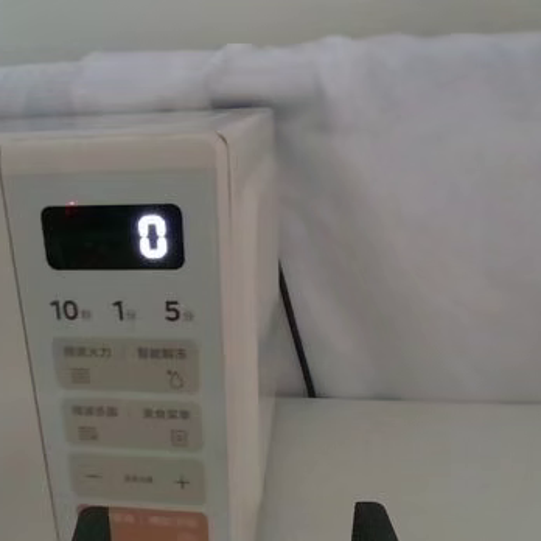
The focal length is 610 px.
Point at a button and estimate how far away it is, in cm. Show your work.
Pixel: (103, 476)
Opposite edges: (71, 476), (205, 482)
Size in pixels = sqrt((205 - 71)^2 + (482 - 476)^2) = 134 px
True size: about 5.8 cm
Depth = focal length * true size / size in pixels = 610 * 5.8 / 134 = 26.4 cm
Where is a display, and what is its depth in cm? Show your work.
Pixel: (86, 238)
Opposite edges: (44, 237), (181, 237)
Size in pixels = 181 - 44 = 137 px
True size: about 5.1 cm
Depth = focal length * true size / size in pixels = 610 * 5.1 / 137 = 22.7 cm
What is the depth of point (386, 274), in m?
0.50
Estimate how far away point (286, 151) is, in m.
0.48
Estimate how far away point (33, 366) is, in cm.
24.6
